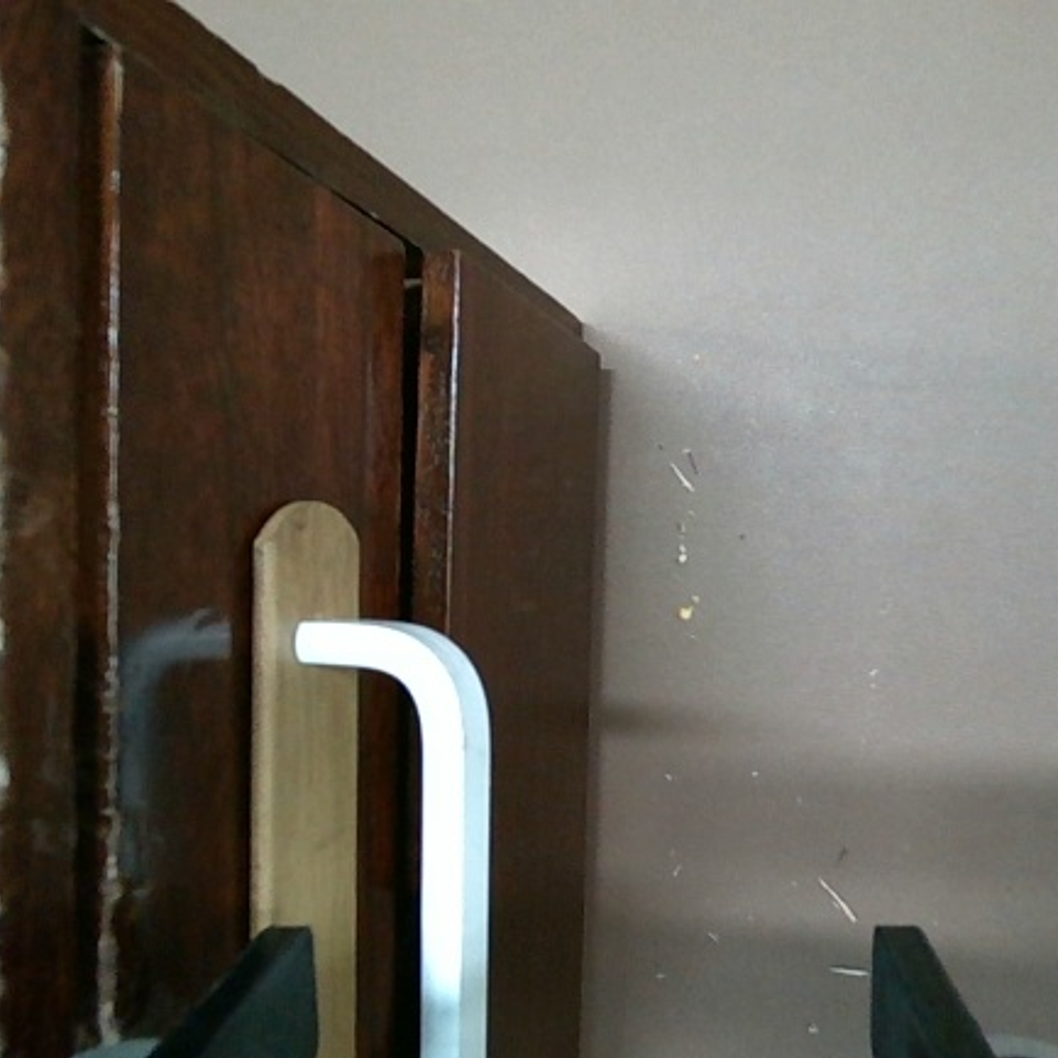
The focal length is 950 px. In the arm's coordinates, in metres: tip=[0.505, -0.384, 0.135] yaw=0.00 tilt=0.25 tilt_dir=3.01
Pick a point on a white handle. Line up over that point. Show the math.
White handle: at (441, 682)
Spot straight below the gripper: (733, 765)
Error right in the picture ≈ -0.023 m
Error up in the picture ≈ 0.049 m
Picture right, in the arm's axes = (cos(yaw), sin(yaw)) = (cos(0.00), sin(0.00)) = (1.000, 0.000)
Picture up, in the arm's axes = (-sin(yaw), cos(yaw)) = (0.000, 1.000)
Move = error right × picture right + error up × picture up = -0.023 × (1.000, 0.000) + 0.049 × (0.000, 1.000) = (-0.023, 0.049) m
Goal = tip + move = (0.505, -0.384) + (-0.023, 0.049) = (0.482, -0.335) m
Distance to move = √((-0.023)² + 0.049²) = 0.054 m
Lined up already (within 0.02 m)? 0.054 ≥ 0.02, so no
